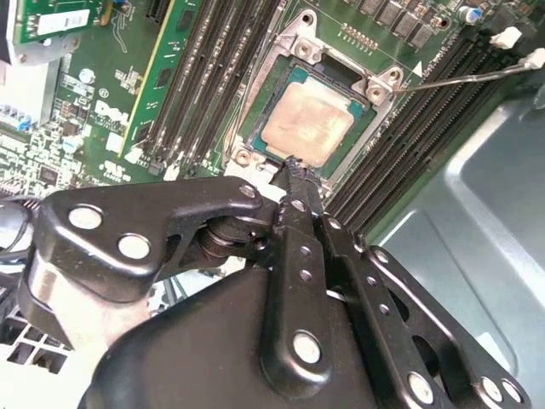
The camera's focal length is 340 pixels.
Operator: Depth estimate for point x=277, y=218, please.
Robot: 112 millimetres
Operator: Tell me the distance from the camera to the cpu seen at x=308, y=124.
Robot: 192 millimetres
Operator: At what distance from the camera does point x=244, y=214 appear?
Robot: 107 millimetres
Operator: Tell me which of point x=38, y=188 and point x=104, y=31 is more distant from the lens.
Robot: point x=38, y=188
Operator: Tell me the distance from the camera to point x=79, y=243.
Robot: 62 millimetres
Operator: Has point x=536, y=85 got more than 300 millimetres of space between it and the camera? (Y/N)
Robot: N
Operator: Point x=17, y=183 — depth?
Robot: 228 millimetres
